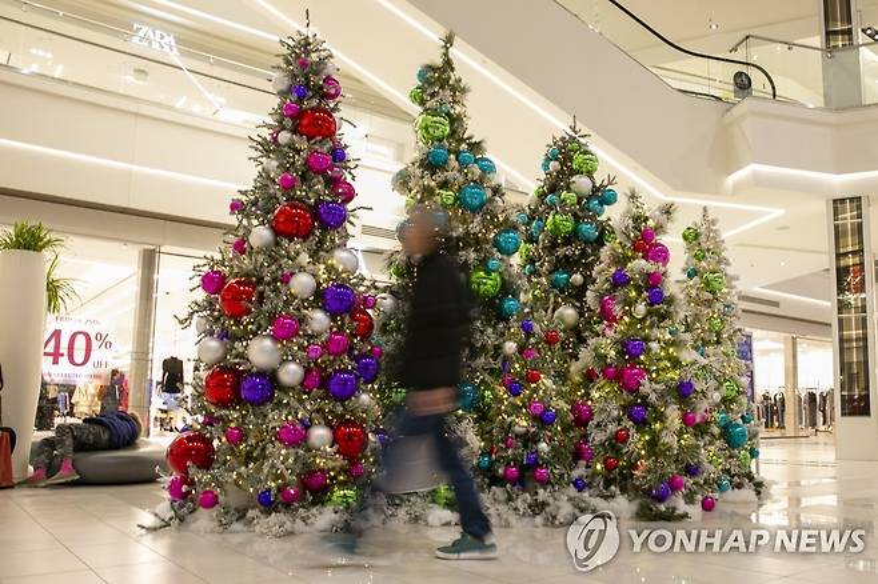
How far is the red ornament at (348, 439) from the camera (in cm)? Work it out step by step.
Endpoints: (350, 420), (350, 459)
Real size ≈ 24.3 cm
Apparent size = 459 − 420 = 39 px
Focal length ≈ 740 px
Distance from the camera = focal length × real size ÷ apparent size = 740 × 24.3 ÷ 39 = 461.1 cm
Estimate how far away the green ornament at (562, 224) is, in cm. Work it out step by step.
Endpoints: (545, 224), (575, 224)
Real size ≈ 24.7 cm
Apparent size = 575 − 545 = 30 px
Distance from the camera = focal length × real size ÷ apparent size = 740 × 24.7 ÷ 30 = 609.3 cm
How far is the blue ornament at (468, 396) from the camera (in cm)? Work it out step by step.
Endpoints: (468, 382), (468, 410)
Real size ≈ 20.0 cm
Apparent size = 410 − 382 = 28 px
Distance from the camera = focal length × real size ÷ apparent size = 740 × 20.0 ÷ 28 = 528.6 cm
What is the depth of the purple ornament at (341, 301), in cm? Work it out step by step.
Endpoints: (322, 298), (355, 298)
Real size ≈ 21.6 cm
Apparent size = 355 − 322 = 33 px
Distance from the camera = focal length × real size ÷ apparent size = 740 × 21.6 ÷ 33 = 484.4 cm
